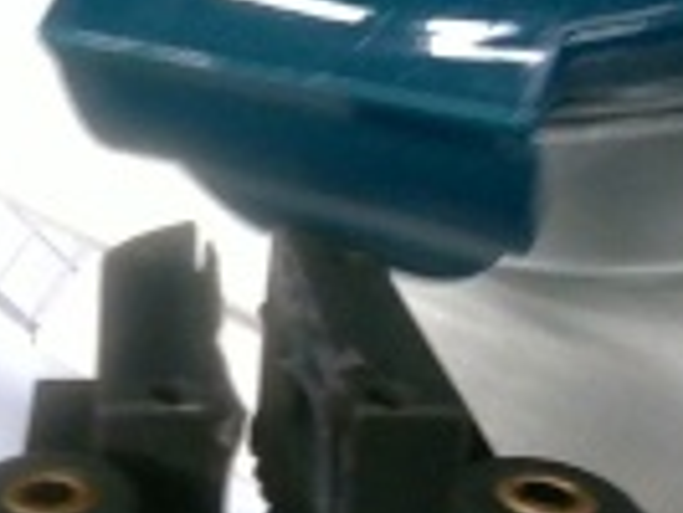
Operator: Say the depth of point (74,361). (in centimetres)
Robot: Its depth is about 40.1 centimetres.
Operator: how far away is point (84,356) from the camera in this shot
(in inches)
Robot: About 15.8 inches from the camera.
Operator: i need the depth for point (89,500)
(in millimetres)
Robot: Looks like 71 millimetres.
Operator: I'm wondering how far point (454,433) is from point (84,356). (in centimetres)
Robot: I get 33.8 centimetres.
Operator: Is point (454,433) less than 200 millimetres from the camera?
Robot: yes
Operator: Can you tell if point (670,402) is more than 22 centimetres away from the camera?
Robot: yes
